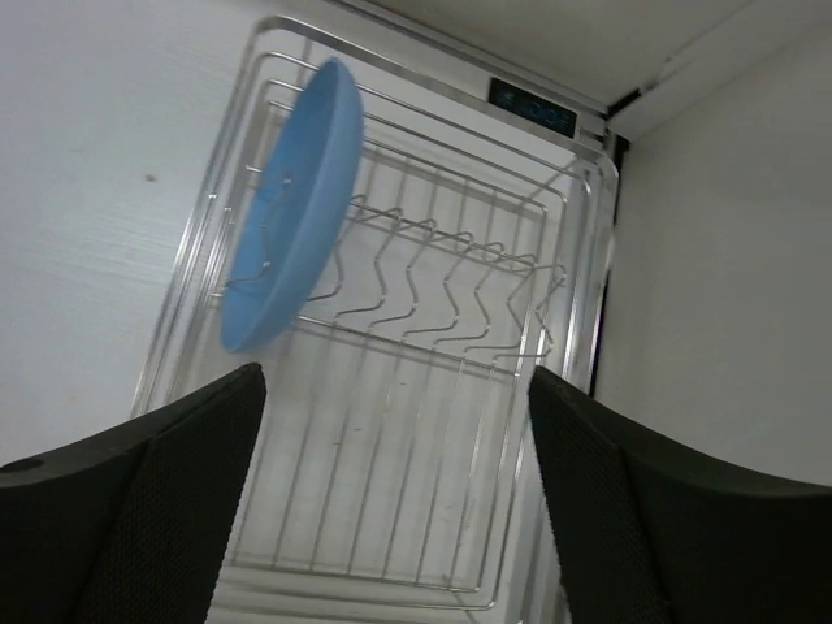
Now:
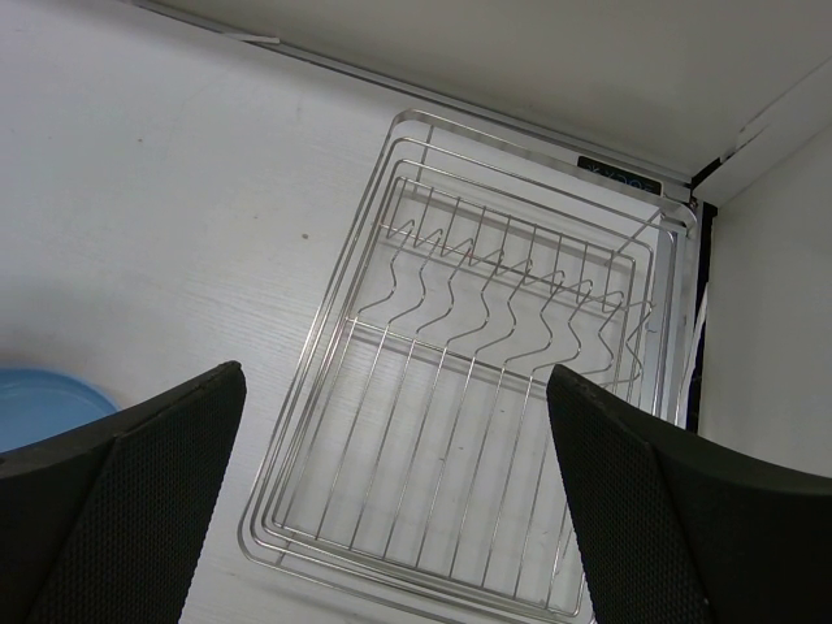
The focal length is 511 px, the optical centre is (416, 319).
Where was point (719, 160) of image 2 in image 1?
[638, 91]
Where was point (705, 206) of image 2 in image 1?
[617, 139]
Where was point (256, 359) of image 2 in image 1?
[95, 344]
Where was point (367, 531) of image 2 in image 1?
[256, 531]
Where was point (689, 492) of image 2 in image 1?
on the gripper
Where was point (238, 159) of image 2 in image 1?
[38, 63]
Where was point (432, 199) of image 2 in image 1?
hidden
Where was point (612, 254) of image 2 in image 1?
[523, 200]
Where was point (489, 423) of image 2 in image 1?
[388, 399]
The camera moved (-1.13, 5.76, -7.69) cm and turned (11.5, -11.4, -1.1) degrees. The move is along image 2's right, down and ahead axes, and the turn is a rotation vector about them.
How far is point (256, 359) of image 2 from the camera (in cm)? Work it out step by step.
Match in image 1: (95, 344)
Lens distortion: small
Without the rotation = (95, 344) rotated by (-11.5, 11.4, 1.1) degrees = (215, 437)
Shift in y = 437 - 359 = 78 px
Pixels from centre = 437 - 319 = 118 px
Depth = (focal length × move down - pixels from centre × move ahead) / shift = (511 × 5.76 - 118 × (-7.69)) / 78 = (2943.36 - (-907.42)) / 78 = 3850.78 / 78 = 49.4 cm
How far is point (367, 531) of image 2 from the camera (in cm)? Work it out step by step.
Match in image 1: (256, 531)
Lens distortion: small
Without the rotation = (256, 531) rotated by (-11.5, 11.4, 1.1) degrees = (346, 648)
Shift in y = 648 - 531 = 117 px
Pixels from centre = 648 - 319 = 329 px
Depth = (focal length × move down - pixels from centre × move ahead) / shift = (511 × 5.76 - 329 × (-7.69)) / 117 = (2943.36 - (-2530.01)) / 117 = 5473.37 / 117 = 46.8 cm
